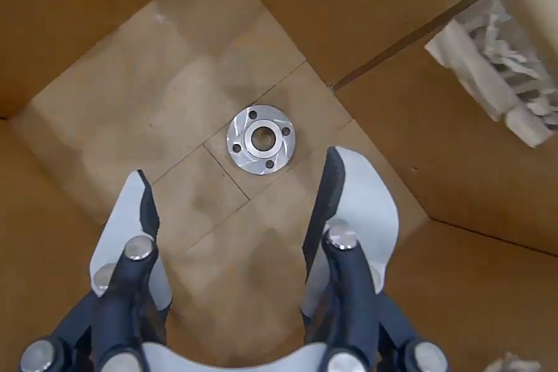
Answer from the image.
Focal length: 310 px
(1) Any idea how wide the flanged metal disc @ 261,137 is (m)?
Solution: 0.056
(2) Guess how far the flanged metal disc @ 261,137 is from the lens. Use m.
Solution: 0.255
